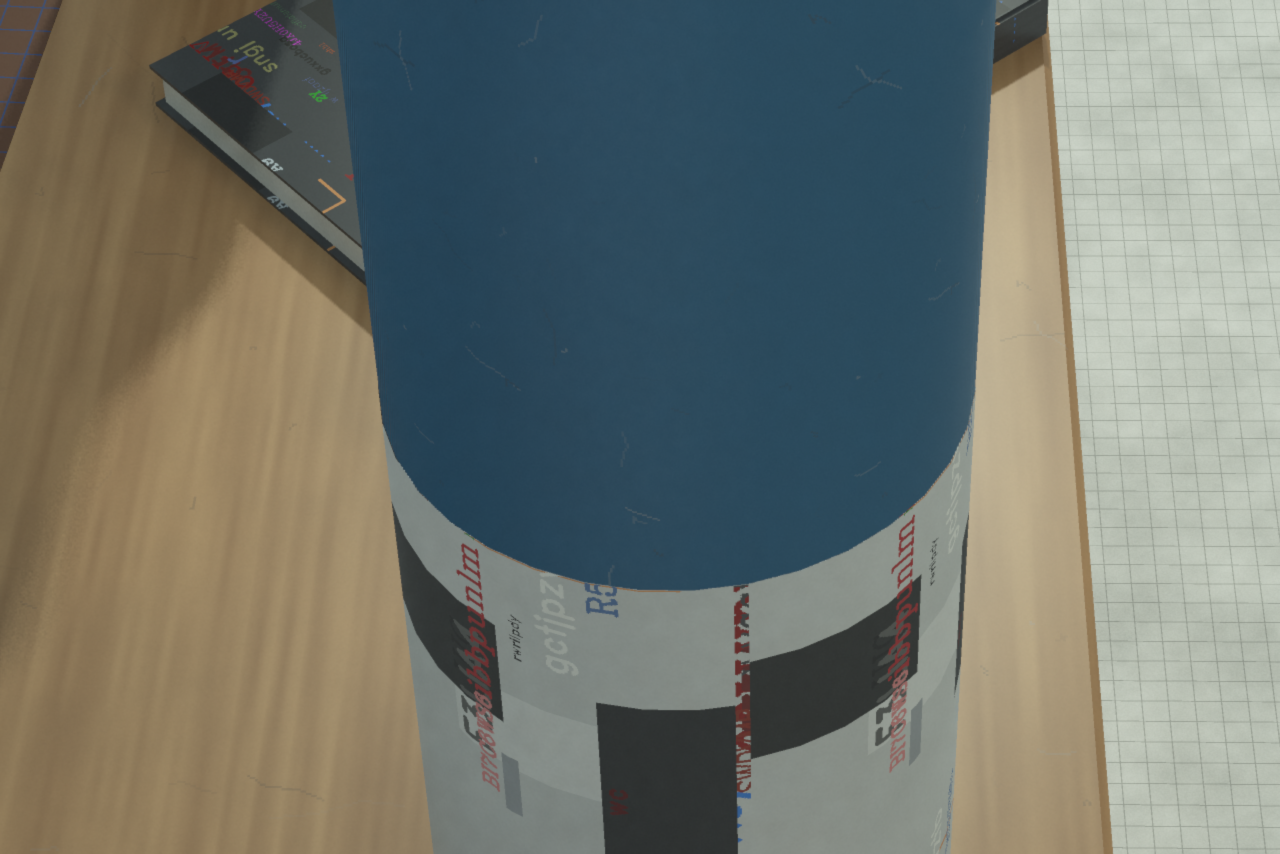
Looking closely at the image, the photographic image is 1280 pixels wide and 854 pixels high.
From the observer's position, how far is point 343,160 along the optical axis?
29.90 inches

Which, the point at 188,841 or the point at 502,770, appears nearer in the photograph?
the point at 502,770

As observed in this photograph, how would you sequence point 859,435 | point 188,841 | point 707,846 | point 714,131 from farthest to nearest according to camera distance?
point 188,841 > point 707,846 > point 859,435 > point 714,131

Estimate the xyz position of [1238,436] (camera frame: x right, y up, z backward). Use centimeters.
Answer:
(33.6, -0.5, -191.8)

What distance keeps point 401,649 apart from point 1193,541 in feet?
4.07

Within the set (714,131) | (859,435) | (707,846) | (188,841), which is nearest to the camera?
(714,131)

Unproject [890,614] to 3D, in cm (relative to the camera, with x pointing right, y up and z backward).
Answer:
(3.6, -2.7, -49.5)

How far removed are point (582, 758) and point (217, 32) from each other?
0.33 m

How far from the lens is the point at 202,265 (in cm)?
75.5

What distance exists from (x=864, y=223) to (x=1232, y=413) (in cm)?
152.6

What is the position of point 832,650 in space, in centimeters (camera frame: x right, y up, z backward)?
(2.8, -3.2, -49.1)

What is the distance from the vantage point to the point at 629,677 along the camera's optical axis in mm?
487

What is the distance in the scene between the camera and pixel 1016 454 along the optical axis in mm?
706

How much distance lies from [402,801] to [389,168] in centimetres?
22.8

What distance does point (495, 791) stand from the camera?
522 millimetres

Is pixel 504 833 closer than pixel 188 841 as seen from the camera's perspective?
Yes

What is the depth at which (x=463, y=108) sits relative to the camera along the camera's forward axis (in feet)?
1.39

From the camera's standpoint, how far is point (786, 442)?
456 mm

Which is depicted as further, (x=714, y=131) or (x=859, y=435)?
(x=859, y=435)

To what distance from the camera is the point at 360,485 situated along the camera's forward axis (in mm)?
705

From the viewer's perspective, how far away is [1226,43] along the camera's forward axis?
216.3cm

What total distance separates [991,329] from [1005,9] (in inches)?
3.76
